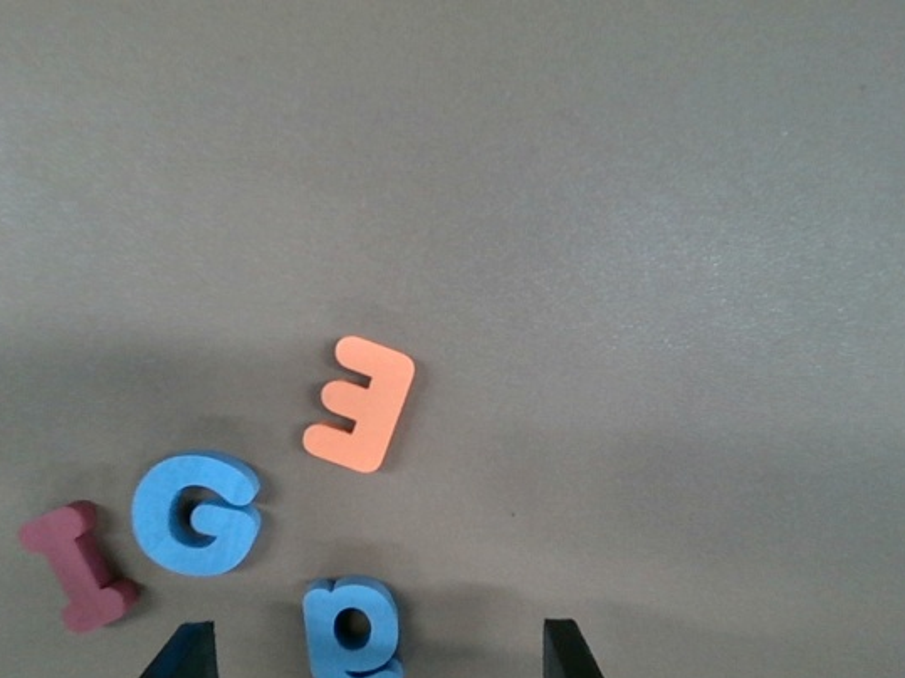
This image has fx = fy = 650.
Query: Imagine someone sliding the orange letter located at (361, 403) over to the blue letter located at (197, 514). Right or left, in the image?
Result: Left
Query: To reach the orange letter located at (361, 403) in this image, which way should the blue letter located at (197, 514) go vertically?
Result: Up
